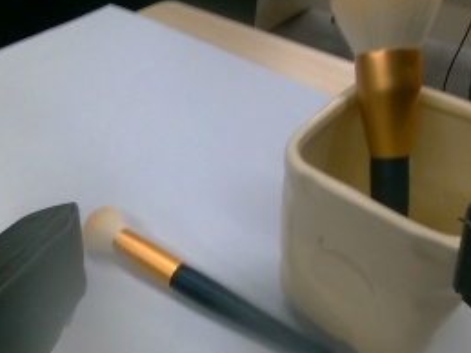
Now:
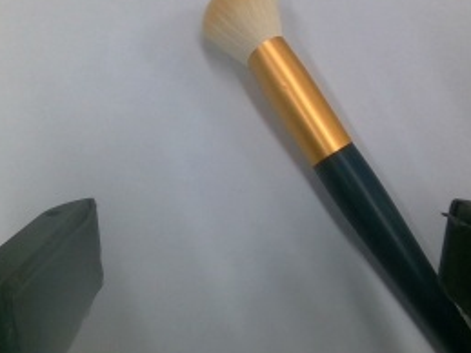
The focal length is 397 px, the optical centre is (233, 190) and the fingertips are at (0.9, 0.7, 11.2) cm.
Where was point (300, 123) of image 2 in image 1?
[151, 265]
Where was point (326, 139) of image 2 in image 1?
[168, 266]
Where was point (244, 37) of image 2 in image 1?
[105, 235]
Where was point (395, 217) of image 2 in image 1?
[227, 292]
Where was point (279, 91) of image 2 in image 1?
[134, 255]
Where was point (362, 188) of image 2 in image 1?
[198, 282]
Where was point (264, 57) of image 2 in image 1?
[119, 241]
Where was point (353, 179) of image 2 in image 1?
[191, 279]
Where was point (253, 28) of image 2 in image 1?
[108, 229]
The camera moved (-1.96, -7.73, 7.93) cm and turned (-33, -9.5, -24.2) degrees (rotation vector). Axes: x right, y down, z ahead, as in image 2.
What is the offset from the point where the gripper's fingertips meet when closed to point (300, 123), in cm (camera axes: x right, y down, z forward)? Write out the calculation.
In image 1: (151, 265)
Lens distortion: small
Without the rotation = (151, 265) rotated by (33, 9.5, 24.2) degrees = (240, 5)
Parallax in y = 5 - 123 = -118 px
Pixels from centre = 5 - 190 = -185 px
Depth = (focal length × move down - pixels from centre × move ahead) / parallax = (397 × (-7.73) - (-185) × 7.93) / (-118) = (-3068.81 - (-1467.05)) / (-118) = -1601.76 / (-118) = 13.6 cm
Right of the camera = (x - centre x) × depth / focal length = (300 - 233) × 13.6 / 397 = 2.3 cm
Down from the camera = (y - centre y) × depth / focal length = (123 - 190) × 13.6 / 397 = -2.3 cm
Offset = (right, down, depth) - fingertips = (2.3, -2.3, 13.6) - (0.9, 0.7, 11.2) = (1.4, -3.0, 2.4) cm
Between the fingers? no
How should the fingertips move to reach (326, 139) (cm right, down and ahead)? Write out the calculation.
In image 1: (168, 266)
Lens distortion: small
Without the rotation = (168, 266) rotated by (33, 9.5, 24.2) degrees = (256, 14)
Parallax in y = 14 - 139 = -125 px
Pixels from centre = 14 - 190 = -176 px
Depth = (focal length × move down - pixels from centre × move ahead) / parallax = (397 × (-7.73) - (-176) × 7.93) / (-125) = (-3068.81 - (-1395.68)) / (-125) = -1673.13 / (-125) = 13.4 cm
Right of the camera = (x - centre x) × depth / focal length = (326 - 233) × 13.4 / 397 = 3.1 cm
Down from the camera = (y - centre y) × depth / focal length = (139 - 190) × 13.4 / 397 = -1.7 cm
Offset = (right, down, depth) - fingertips = (3.1, -1.7, 13.4) - (0.9, 0.7, 11.2) = (2.2, -2.4, 2.2) cm
Between the fingers? no
